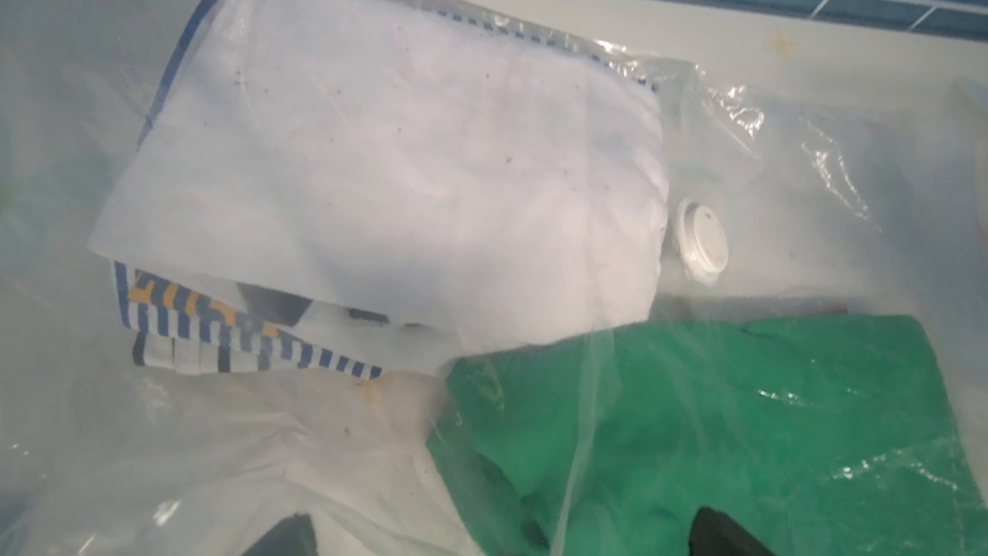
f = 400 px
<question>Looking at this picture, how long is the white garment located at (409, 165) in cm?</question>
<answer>25.0</answer>
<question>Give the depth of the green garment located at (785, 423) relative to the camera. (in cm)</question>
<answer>22.6</answer>
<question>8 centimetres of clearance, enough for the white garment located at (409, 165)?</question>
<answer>no</answer>
